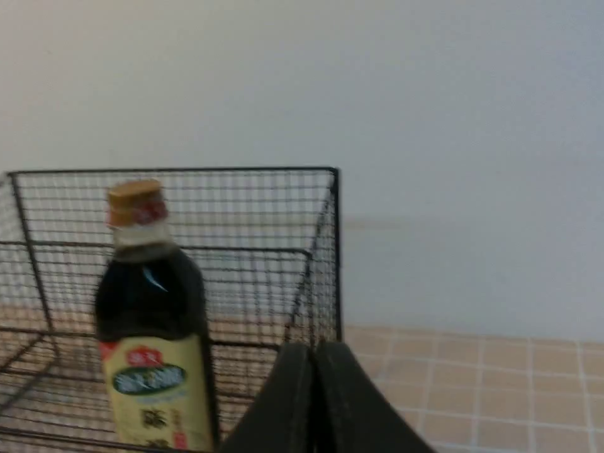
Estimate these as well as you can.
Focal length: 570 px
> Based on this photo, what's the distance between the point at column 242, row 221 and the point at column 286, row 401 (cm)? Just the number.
61.1
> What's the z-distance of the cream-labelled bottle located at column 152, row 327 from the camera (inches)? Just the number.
14.0
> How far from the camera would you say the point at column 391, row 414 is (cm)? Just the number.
8.5
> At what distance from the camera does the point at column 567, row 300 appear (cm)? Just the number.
61.4
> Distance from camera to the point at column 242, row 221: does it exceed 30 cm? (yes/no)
Yes
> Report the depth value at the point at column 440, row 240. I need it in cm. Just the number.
62.9
